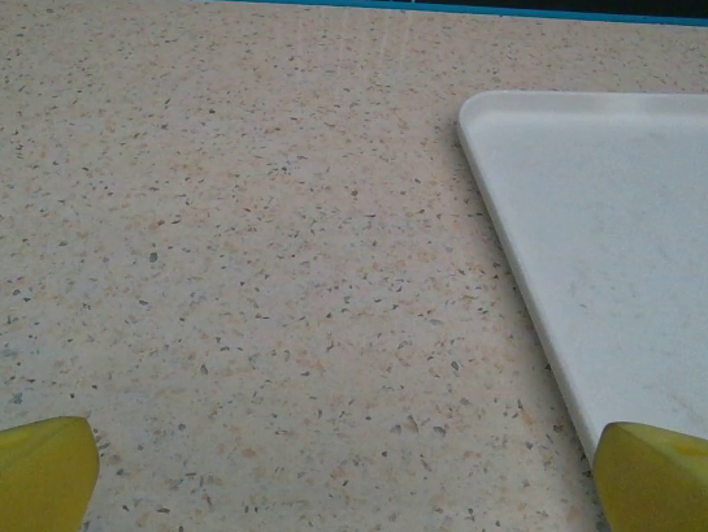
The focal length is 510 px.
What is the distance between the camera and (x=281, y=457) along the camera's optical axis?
15.7 cm

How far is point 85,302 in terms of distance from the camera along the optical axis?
185 millimetres

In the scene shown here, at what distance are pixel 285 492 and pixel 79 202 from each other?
0.154 metres

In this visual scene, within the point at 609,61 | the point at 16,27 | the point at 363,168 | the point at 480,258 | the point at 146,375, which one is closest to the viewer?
the point at 146,375

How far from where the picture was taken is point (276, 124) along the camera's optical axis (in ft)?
0.882

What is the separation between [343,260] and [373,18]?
23.6 cm

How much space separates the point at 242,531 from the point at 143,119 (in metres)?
0.209

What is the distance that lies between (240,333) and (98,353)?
0.049 meters

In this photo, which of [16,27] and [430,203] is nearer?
[430,203]

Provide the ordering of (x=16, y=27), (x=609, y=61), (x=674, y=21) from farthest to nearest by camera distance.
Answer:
(x=674, y=21), (x=609, y=61), (x=16, y=27)

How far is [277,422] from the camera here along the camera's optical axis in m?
0.164

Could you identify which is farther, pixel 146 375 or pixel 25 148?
pixel 25 148

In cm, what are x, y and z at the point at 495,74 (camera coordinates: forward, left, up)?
(32.8, -9.1, 12.4)

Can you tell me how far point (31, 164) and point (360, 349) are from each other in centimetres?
17.8

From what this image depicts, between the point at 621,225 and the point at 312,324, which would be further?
the point at 621,225

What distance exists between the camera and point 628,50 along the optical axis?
0.372 metres

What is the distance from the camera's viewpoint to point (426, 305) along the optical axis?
20.1 cm

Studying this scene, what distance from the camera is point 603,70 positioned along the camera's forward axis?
0.346 metres

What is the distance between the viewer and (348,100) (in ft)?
0.956

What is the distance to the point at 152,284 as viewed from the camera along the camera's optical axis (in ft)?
0.635

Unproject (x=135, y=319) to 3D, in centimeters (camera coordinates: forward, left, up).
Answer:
(18.3, 8.0, -2.0)

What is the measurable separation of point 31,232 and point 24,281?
27 millimetres

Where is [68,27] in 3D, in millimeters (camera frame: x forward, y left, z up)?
(315, 184, 153)
